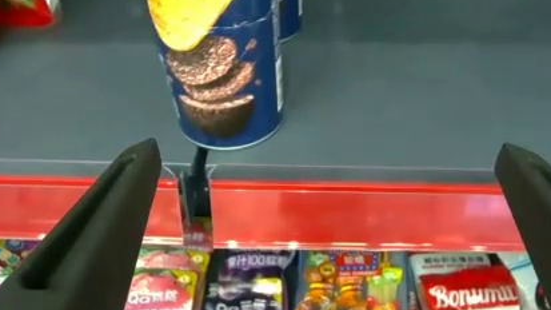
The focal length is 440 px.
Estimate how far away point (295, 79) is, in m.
0.311
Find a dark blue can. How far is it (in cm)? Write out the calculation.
Pixel: (216, 36)
Opposite edges: (158, 39), (280, 35)
Size in the image = sqrt((280 - 158)**2 + (39 - 35)**2) = 122 px
Real size ~ 6.1 cm
Depth = focal length * real size / size in the image = 440 * 6.1 / 122 = 22.0 cm
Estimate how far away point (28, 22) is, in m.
0.372
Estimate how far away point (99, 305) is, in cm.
8.7
